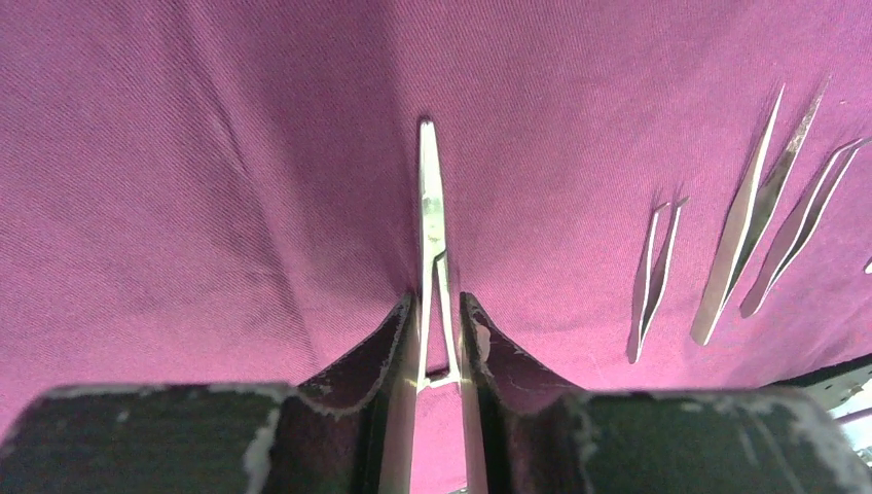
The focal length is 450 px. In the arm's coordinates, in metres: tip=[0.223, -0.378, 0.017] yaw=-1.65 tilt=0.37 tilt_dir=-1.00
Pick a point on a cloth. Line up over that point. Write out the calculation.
Cloth: at (210, 118)
Spot straight below the gripper: (434, 297)
Error right in the picture ≈ -0.051 m
Error up in the picture ≈ 0.070 m
Picture right, in the arm's axes = (cos(yaw), sin(yaw)) = (cos(-1.65), sin(-1.65)) = (-0.079, -0.997)
Picture up, in the arm's axes = (-sin(yaw), cos(yaw)) = (0.997, -0.079)
Move = error right × picture right + error up × picture up = -0.051 × (-0.079, -0.997) + 0.070 × (0.997, -0.079) = (0.074, 0.045) m
Target = tip + move = (0.223, -0.378) + (0.074, 0.045) = (0.297, -0.333) m
Distance to move = √(0.074² + 0.045²) = 0.087 m
Lined up to begin with (within 0.02 m)? 0.087 ≥ 0.02, so no
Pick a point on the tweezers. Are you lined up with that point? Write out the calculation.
Tweezers: at (434, 247)
Spot straight below the gripper: (434, 297)
Error right in the picture ≈ -0.001 m
Error up in the picture ≈ 0.022 m
Picture right, in the arm's axes = (cos(yaw), sin(yaw)) = (cos(-1.65), sin(-1.65)) = (-0.079, -0.997)
Picture up, in the arm's axes = (-sin(yaw), cos(yaw)) = (0.997, -0.079)
Move = error right × picture right + error up × picture up = -0.001 × (-0.079, -0.997) + 0.022 × (0.997, -0.079) = (0.022, -0.001) m
Target = tip + move = (0.223, -0.378) + (0.022, -0.001) = (0.245, -0.379) m
Distance to move = √(0.022² + (-0.001)²) = 0.022 m
Lined up (within 0.02 m)? 0.022 ≥ 0.02, so no
